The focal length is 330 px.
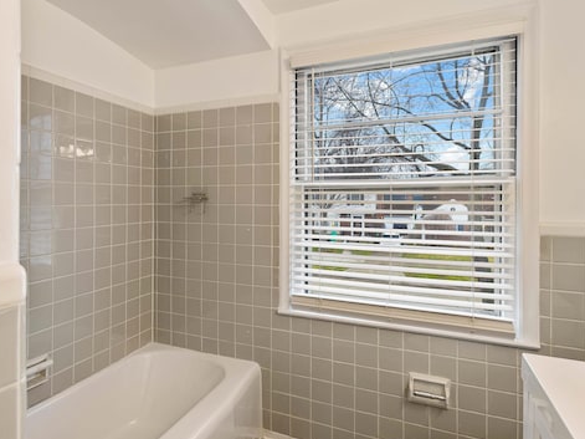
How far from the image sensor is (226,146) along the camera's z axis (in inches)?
76.8

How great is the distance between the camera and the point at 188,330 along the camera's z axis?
6.86 ft

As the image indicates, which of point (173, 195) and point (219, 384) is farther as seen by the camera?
point (173, 195)

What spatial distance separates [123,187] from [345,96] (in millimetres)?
1389

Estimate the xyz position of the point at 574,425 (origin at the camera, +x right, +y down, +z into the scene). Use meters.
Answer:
(0.56, 0.41, 0.72)

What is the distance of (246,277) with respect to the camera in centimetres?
195

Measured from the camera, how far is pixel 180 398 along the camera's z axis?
1948 mm

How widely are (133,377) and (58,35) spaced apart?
6.22ft

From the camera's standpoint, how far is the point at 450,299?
170 centimetres

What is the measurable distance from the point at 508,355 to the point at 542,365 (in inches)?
27.2

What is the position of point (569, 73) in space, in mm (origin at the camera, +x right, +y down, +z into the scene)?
(1144, -609, 1447)

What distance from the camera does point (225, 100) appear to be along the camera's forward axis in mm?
1948

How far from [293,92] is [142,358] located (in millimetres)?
1823

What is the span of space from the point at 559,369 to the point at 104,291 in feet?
6.45

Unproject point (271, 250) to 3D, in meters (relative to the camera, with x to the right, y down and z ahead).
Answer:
(-0.13, 0.17, 1.90)

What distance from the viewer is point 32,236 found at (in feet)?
4.76

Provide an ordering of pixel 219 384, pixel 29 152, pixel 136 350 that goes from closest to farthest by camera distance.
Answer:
pixel 29 152, pixel 219 384, pixel 136 350

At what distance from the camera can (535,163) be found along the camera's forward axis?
1.50 m

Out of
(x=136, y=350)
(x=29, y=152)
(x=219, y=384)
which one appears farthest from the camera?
(x=136, y=350)

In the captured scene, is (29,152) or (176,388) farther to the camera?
(176,388)

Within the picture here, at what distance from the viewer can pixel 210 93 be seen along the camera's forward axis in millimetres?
1991

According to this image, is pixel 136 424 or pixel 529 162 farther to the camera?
pixel 136 424

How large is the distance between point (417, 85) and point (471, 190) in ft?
1.92
